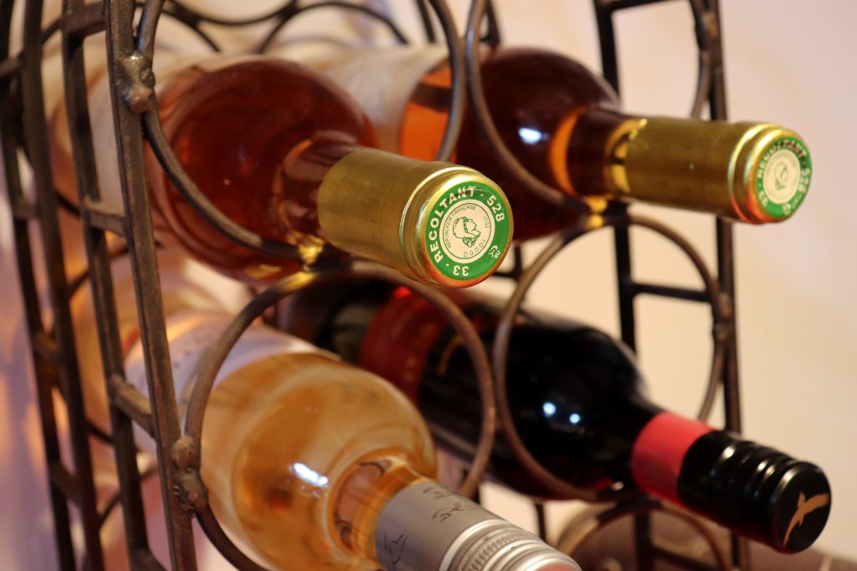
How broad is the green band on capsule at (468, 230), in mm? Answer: 26 millimetres.
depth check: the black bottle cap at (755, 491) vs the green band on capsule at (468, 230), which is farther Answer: The black bottle cap.
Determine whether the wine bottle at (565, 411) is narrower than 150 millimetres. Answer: Yes.
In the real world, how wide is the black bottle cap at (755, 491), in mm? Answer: 28 millimetres.
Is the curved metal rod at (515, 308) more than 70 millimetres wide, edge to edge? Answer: Yes.
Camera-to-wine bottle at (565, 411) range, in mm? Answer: 477 millimetres.
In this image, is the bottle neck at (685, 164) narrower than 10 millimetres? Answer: No.
